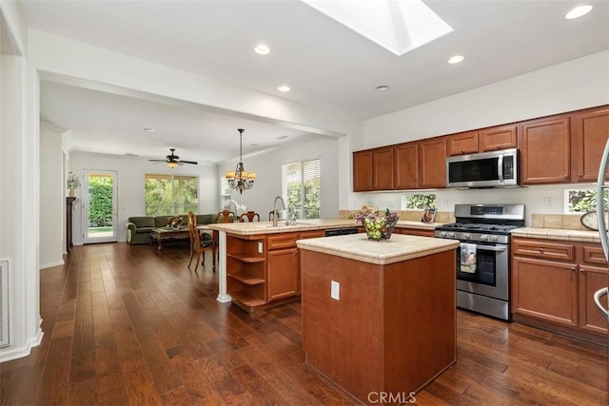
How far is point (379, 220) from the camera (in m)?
2.258
